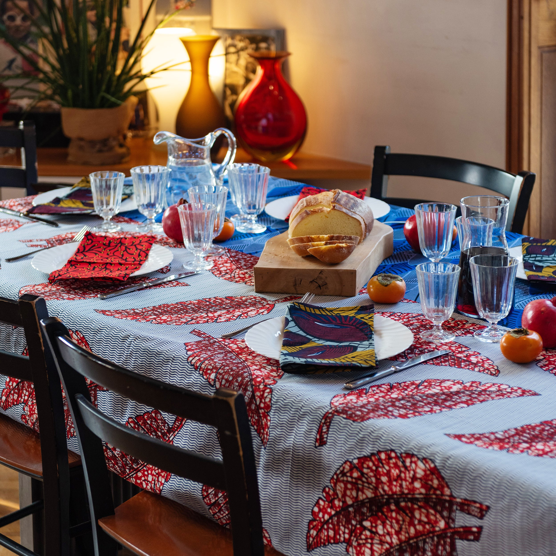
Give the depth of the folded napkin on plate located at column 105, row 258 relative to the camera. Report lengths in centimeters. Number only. 190
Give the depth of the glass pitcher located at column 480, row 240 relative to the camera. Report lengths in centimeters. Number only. 179
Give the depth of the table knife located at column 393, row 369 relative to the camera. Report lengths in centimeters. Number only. 149
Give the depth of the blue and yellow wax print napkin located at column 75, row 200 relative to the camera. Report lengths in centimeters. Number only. 234
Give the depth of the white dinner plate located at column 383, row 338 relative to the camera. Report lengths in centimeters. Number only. 157
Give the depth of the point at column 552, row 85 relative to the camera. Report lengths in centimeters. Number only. 289
